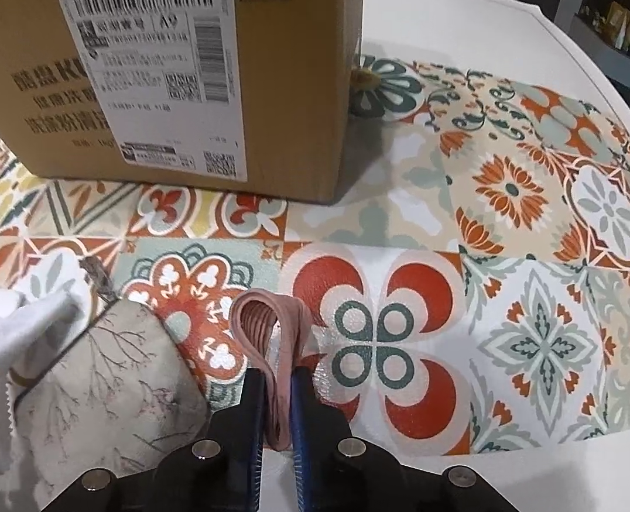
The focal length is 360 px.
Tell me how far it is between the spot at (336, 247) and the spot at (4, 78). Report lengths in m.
Approx. 0.203 meters
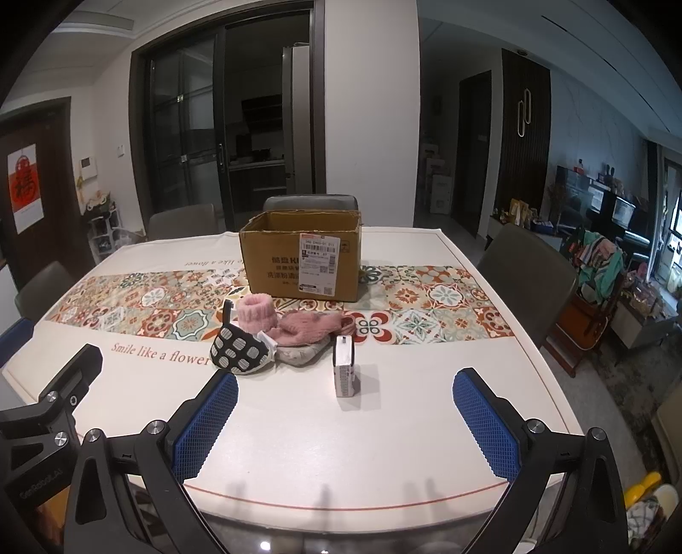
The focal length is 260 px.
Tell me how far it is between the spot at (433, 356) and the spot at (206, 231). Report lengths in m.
Approx. 0.953 meters
